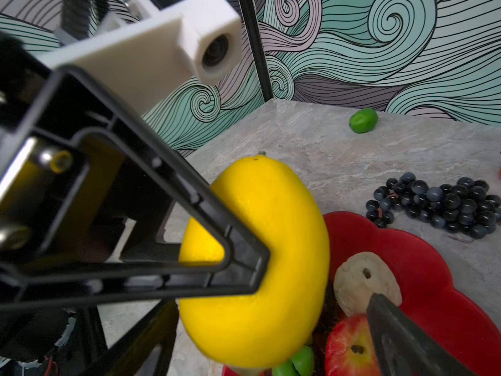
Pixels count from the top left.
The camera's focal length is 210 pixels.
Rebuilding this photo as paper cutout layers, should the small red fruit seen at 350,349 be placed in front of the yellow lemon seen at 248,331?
no
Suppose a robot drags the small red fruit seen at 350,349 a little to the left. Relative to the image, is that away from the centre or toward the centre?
toward the centre
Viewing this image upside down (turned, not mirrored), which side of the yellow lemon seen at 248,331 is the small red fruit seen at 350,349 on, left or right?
left
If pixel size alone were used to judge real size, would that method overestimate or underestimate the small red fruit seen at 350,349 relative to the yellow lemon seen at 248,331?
underestimate
